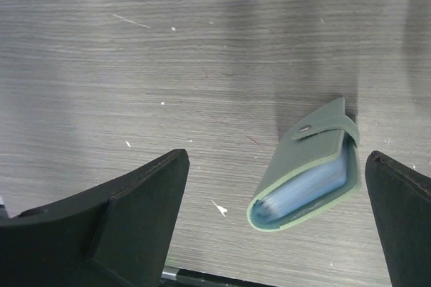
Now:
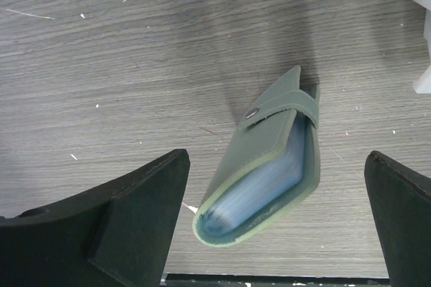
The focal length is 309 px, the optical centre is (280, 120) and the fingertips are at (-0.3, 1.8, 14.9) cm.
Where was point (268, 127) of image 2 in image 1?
[322, 139]
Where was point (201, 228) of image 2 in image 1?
[252, 213]
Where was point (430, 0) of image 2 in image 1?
out of view
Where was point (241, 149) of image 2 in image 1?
[294, 154]
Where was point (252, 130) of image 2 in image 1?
[304, 141]
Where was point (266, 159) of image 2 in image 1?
[323, 161]
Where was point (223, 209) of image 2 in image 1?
[273, 200]
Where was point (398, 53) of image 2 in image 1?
[428, 100]
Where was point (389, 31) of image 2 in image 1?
[423, 82]
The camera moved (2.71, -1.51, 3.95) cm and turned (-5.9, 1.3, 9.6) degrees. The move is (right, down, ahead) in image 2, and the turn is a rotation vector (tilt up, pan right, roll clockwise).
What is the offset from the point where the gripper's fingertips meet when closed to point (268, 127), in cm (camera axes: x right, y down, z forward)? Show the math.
Match in image 1: (322, 139)
Lens distortion: small
Corrected for the turn = (322, 139) rotated by (5.9, -1.3, -9.6) degrees = (315, 101)
Disparity in x = 315 - 268 = 47 px
Pixels from centre = 315 - 280 = 35 px
Depth = (focal length * move right - pixels from centre * move ahead) / disparity = (309 * 2.71 - 35 * 3.95) / 47 = (837.39 - 138.25) / 47 = 699.14 / 47 = 14.9 cm
Right of the camera = (x - centre x) * depth / focal length = (268 - 280) * 14.9 / 309 = -0.6 cm
Down from the camera = (y - centre y) * depth / focal length = (127 - 120) * 14.9 / 309 = 0.3 cm
From the fingertips = (right, down, depth) - fingertips = (-0.6, 0.3, 14.9) - (-0.3, 1.8, 14.9) = (-0.3, -1.5, 0.0) cm
Would the fingertips close on that exact spot? maybe
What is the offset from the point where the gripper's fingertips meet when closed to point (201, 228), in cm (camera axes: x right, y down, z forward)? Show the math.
Match in image 1: (252, 213)
Lens distortion: small
Corrected for the turn = (252, 213) rotated by (5.9, -1.3, -9.6) degrees = (259, 183)
Disparity in x = 259 - 201 = 58 px
Pixels from centre = 259 - 280 = -21 px
Depth = (focal length * move right - pixels from centre * move ahead) / disparity = (309 * 2.71 - (-21) * 3.95) / 58 = (837.39 - (-82.95)) / 58 = 920.34 / 58 = 15.9 cm
Right of the camera = (x - centre x) * depth / focal length = (201 - 280) * 15.9 / 309 = -4.1 cm
Down from the camera = (y - centre y) * depth / focal length = (228 - 120) * 15.9 / 309 = 5.6 cm
From the fingertips = (right, down, depth) - fingertips = (-4.1, 5.6, 15.9) - (-0.3, 1.8, 14.9) = (-3.8, 3.8, 1.0) cm
Would the fingertips close on that exact spot? no
